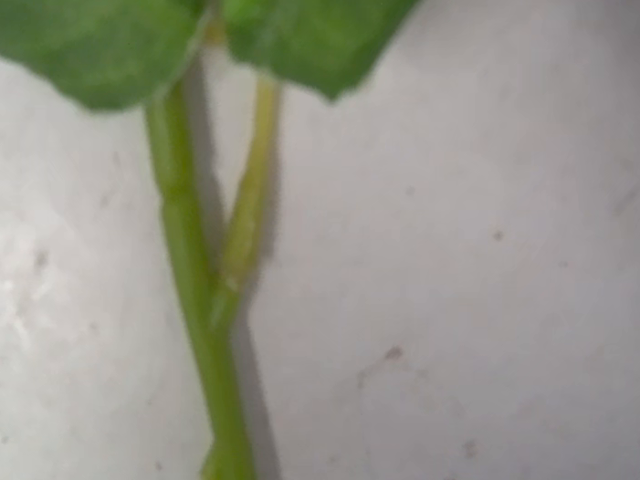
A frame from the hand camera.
Input: Any idea how far the red rose near x=231, y=417 is from point x=385, y=126?
a) 10.9 cm b) 5.1 cm c) 3.5 cm d) 7.5 cm
Output: c
Input: Can you tell how far the red rose near x=231, y=417 is from the camera?
a) 3.7 cm b) 13.6 cm c) 7.1 cm
Output: c
Input: Let me know the depth of point x=385, y=126.
a) 2.0 cm b) 3.6 cm c) 1.1 cm d) 6.4 cm
Output: d
Input: What is the depth value of point x=554, y=248?
a) 6.9 cm b) 3.7 cm
Output: a
Input: i need the depth for point x=507, y=333
a) 7.2 cm b) 4.8 cm
Output: a
Input: Where along the depth axis is point x=204, y=182, counting from the camera?
a) 6.4 cm b) 29.6 cm c) 3.0 cm d) 13.8 cm
Output: a
Input: point x=600, y=267 further than 5 cm from cam
a) No b) Yes
Output: b
